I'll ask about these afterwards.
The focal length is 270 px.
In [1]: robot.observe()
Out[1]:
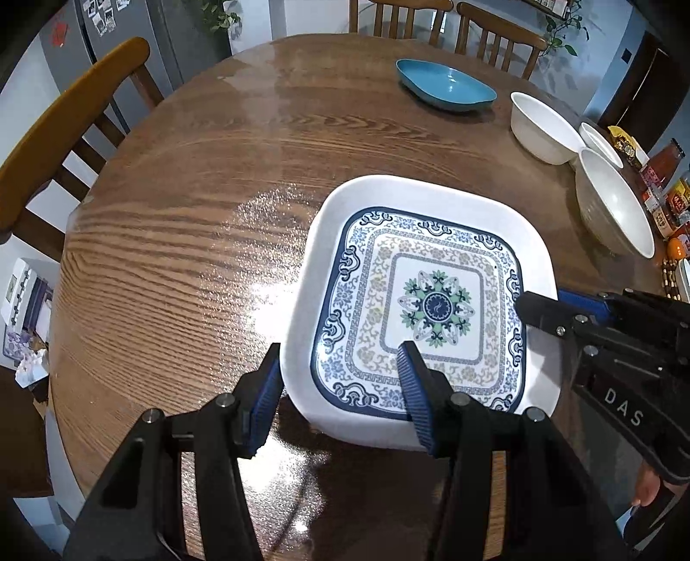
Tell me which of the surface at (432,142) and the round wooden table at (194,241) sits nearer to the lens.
The round wooden table at (194,241), I think.
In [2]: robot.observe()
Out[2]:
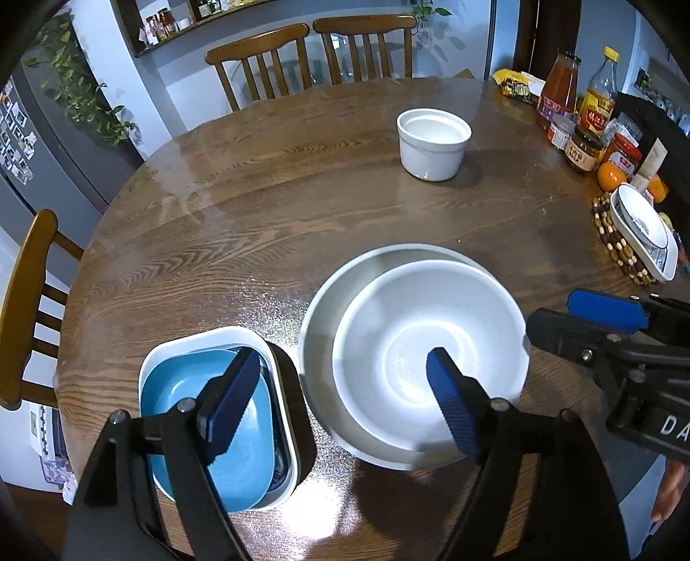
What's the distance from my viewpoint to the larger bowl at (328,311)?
0.169 m, roughly.
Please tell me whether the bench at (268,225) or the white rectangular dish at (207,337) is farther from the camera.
The bench lies farther out.
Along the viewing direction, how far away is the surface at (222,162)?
Approximately 0.363 m.
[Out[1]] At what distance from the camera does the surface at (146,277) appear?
Around 0.156 m.
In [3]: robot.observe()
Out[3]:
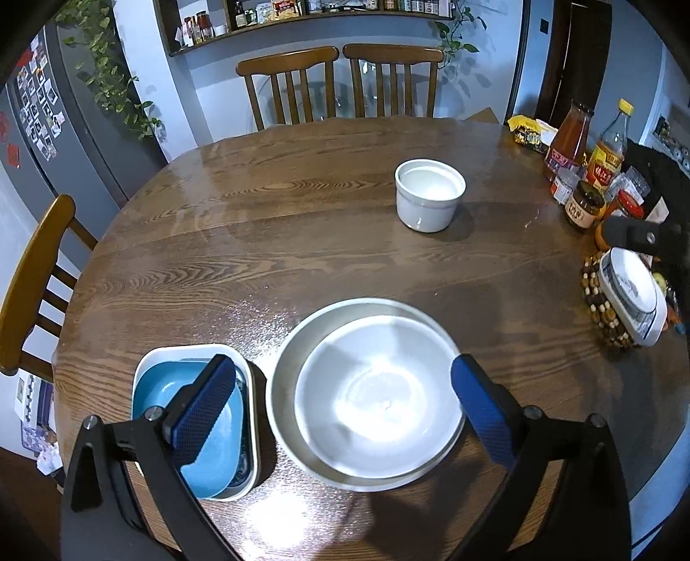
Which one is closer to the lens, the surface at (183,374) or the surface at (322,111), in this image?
The nearer one is the surface at (183,374).
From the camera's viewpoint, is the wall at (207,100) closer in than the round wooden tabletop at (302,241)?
no
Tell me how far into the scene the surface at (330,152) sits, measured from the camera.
The camera is 0.440 m from the surface at (330,152).
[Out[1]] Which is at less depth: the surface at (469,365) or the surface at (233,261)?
The surface at (469,365) is closer to the camera.
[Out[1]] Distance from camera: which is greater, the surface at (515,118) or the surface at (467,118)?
The surface at (467,118) is deeper.
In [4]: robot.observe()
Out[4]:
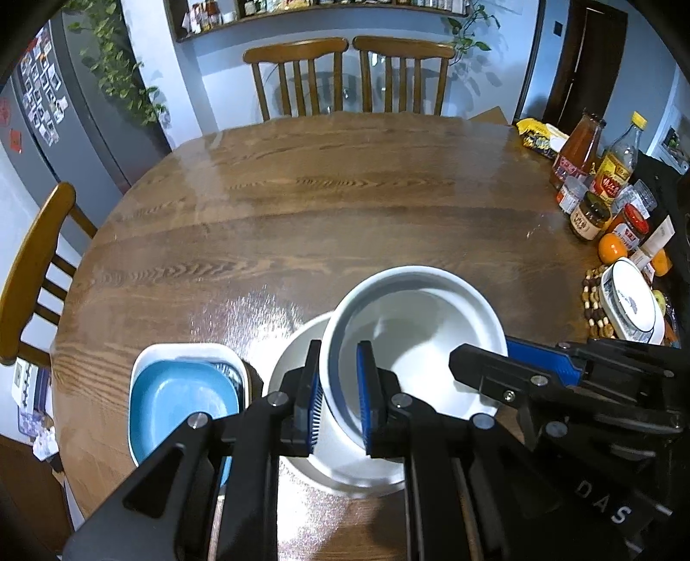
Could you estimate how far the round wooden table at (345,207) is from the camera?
Roughly 0.344 m from the viewpoint.
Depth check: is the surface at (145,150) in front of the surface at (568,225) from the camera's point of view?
no
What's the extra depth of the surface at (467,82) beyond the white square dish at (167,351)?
It's 0.780 m farther away.
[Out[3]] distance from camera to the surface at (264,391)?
Approximately 0.223 m.
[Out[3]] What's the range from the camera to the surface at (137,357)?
About 0.241 m.
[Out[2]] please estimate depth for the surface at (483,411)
That's 0.070 m.
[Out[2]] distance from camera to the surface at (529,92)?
Depth: 0.371 m.
